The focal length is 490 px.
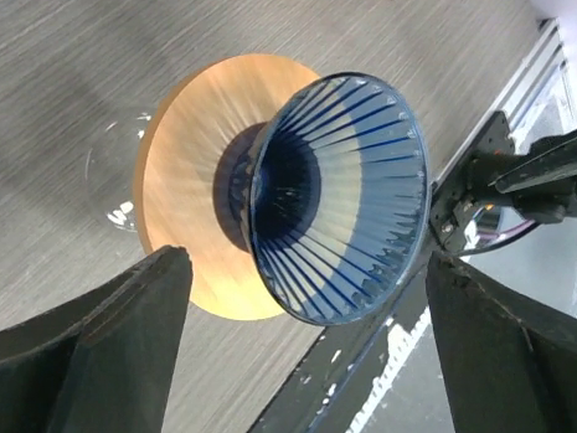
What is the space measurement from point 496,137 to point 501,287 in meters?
0.554

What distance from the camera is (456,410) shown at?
0.119 m

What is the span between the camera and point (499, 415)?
9.1 centimetres

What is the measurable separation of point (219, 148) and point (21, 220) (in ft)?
0.520

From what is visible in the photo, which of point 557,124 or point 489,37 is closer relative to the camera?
point 489,37

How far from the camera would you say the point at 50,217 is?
30.1 cm

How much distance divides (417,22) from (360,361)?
13.94 inches

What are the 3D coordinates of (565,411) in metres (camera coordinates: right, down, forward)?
(0.039, 0.028, 0.067)

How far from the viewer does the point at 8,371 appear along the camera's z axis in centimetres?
6.3

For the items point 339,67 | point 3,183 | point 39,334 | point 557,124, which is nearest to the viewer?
point 39,334

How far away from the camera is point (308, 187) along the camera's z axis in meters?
0.237

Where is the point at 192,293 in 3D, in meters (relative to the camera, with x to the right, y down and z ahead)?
(-0.039, 0.031, 0.205)

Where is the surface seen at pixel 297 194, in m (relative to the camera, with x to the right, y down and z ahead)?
(0.005, -0.011, 0.239)

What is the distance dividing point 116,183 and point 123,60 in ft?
0.260

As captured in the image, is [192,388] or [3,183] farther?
[192,388]

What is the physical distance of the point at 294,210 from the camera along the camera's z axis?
23.8 cm

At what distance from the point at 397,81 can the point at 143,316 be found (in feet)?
1.412

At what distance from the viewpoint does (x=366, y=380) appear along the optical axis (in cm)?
50.9

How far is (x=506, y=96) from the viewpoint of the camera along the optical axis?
0.625 m

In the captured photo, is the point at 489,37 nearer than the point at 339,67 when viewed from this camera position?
No

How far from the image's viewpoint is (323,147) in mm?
224

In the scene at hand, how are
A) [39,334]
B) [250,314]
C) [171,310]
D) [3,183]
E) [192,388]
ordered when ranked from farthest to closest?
[192,388]
[3,183]
[250,314]
[171,310]
[39,334]

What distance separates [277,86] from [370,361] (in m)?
0.369
